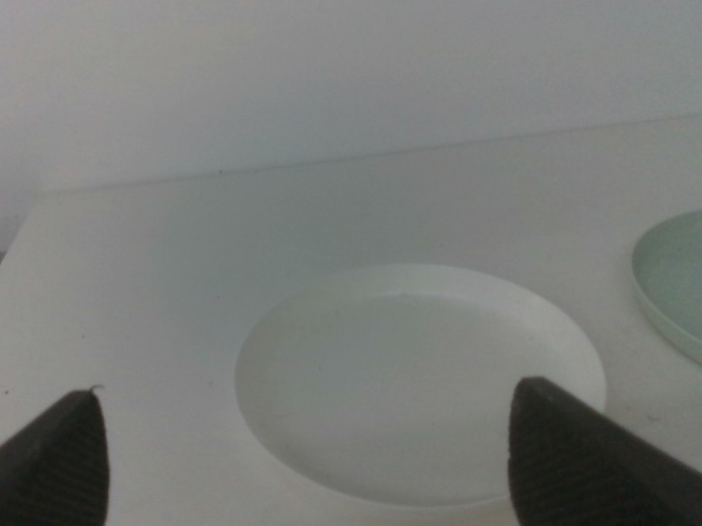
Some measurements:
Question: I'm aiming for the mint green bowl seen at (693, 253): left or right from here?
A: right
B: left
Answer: A

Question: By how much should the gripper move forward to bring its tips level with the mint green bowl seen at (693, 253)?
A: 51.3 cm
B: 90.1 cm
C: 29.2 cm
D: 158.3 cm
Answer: C

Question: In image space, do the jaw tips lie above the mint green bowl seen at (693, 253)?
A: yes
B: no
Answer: B

